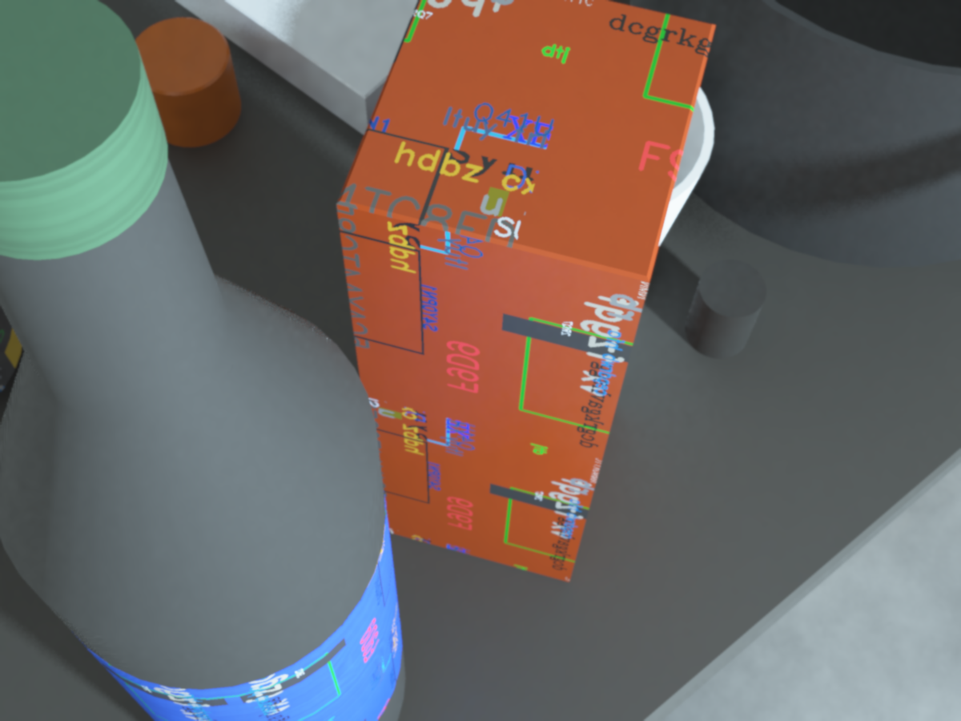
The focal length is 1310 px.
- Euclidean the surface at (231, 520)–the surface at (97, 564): 2.6 cm
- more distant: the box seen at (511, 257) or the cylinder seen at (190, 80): the cylinder
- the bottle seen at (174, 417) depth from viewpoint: 20.9 cm
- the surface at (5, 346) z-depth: 45.6 cm
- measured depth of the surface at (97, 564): 23.0 cm
